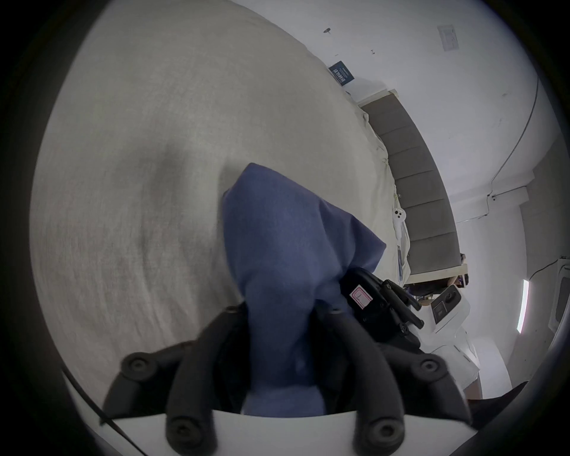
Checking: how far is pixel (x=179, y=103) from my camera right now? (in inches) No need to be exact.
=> 3 in.
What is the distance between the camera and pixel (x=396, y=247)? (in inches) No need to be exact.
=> 23 in.
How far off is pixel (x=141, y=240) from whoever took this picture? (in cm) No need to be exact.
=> 6 cm.
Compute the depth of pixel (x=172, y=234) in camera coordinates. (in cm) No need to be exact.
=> 7 cm.
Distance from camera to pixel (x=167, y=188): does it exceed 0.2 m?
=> Nope.
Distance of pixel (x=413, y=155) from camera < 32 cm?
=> Nope.
